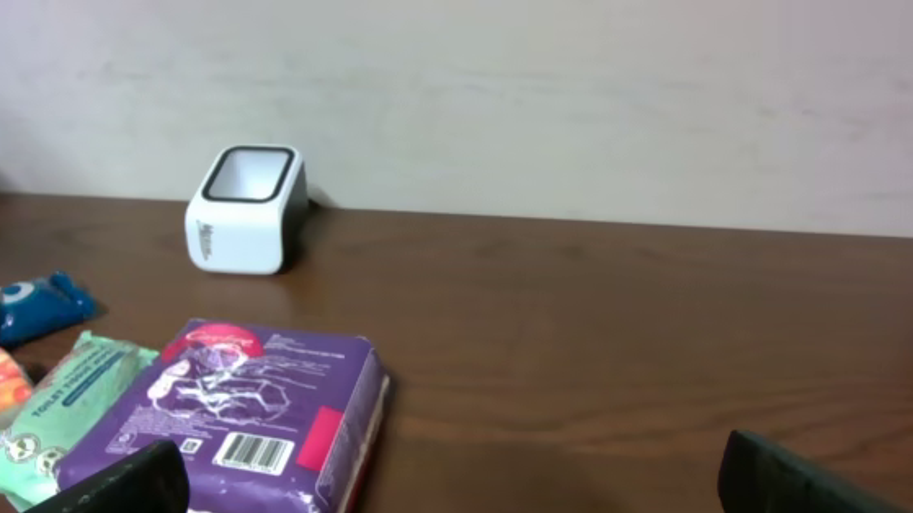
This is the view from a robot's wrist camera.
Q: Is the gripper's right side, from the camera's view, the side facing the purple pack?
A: no
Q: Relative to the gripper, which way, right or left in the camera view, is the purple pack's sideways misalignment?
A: left
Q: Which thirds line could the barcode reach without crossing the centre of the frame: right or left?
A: left
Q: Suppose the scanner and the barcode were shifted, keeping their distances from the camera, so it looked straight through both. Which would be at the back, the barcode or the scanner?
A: the scanner
